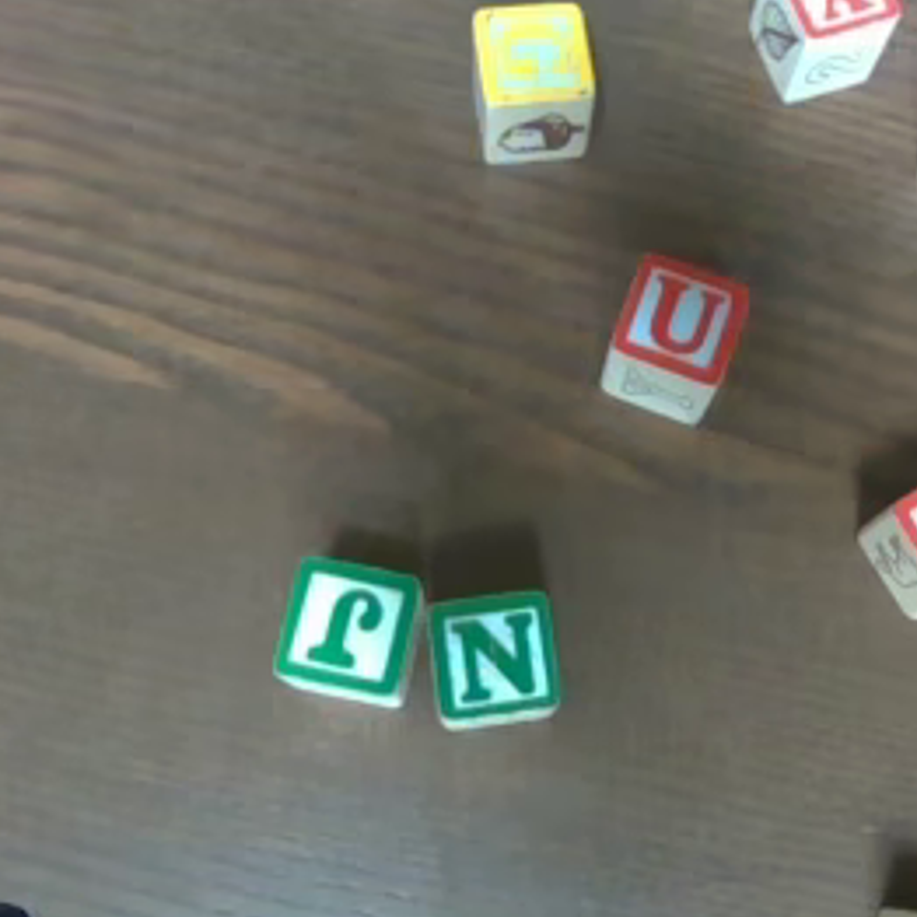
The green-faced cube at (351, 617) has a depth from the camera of 0.273m.
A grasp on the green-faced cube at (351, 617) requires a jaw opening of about 0.030m.
